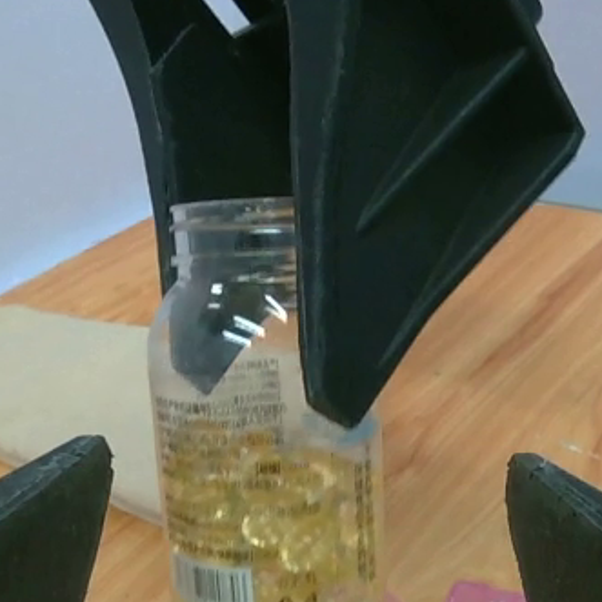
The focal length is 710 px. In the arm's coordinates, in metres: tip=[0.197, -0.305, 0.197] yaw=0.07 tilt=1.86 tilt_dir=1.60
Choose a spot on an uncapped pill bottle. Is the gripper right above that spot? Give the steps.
Uncapped pill bottle: pixel (264, 530)
Spot straight below the gripper: (307, 460)
Offset right in the image ≈ -0.009 m
Offset up in the image ≈ -0.014 m
Image right, in the arm's axes = (cos(yaw), sin(yaw)) = (cos(0.07), sin(0.07)) = (0.998, 0.070)
Image up, in the arm's axes = (-sin(yaw), cos(yaw)) = (-0.070, 0.998)
Move = offset right * image right + offset up * image up = -0.009 * (0.998, 0.070) + (-0.014) * (-0.070, 0.998) = (-0.008, -0.015) m
Goal = tip + move = (0.197, -0.305) + (-0.008, -0.015) = (0.189, -0.320) m
Length of the move = sqrt((-0.008)^2 + (-0.015)^2) = 0.017 m
Lined up (within 0.02 m)? 0.017 < 0.02, so yes
